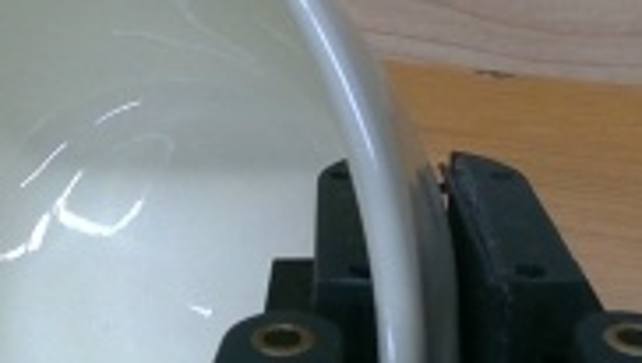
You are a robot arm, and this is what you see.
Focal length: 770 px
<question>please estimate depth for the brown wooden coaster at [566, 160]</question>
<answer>16 centimeters</answer>
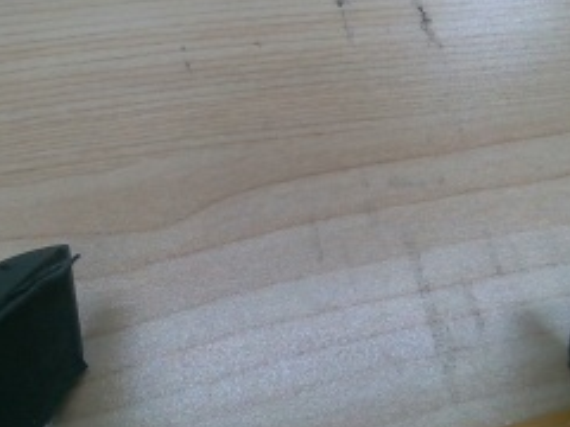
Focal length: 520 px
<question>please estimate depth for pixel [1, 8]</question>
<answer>14 centimeters</answer>
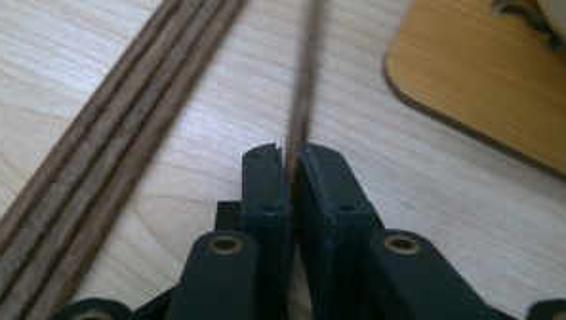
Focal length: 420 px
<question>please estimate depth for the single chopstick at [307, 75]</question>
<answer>13 centimeters</answer>
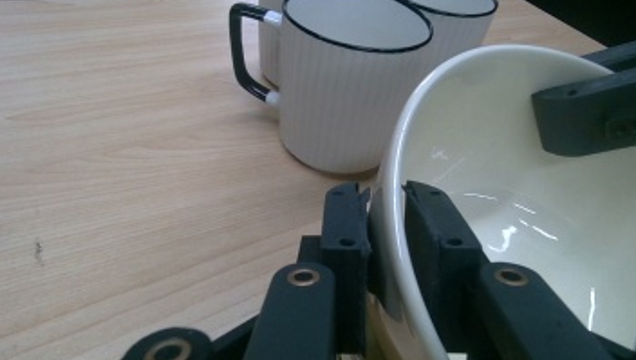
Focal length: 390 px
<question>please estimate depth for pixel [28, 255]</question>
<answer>21 centimeters</answer>
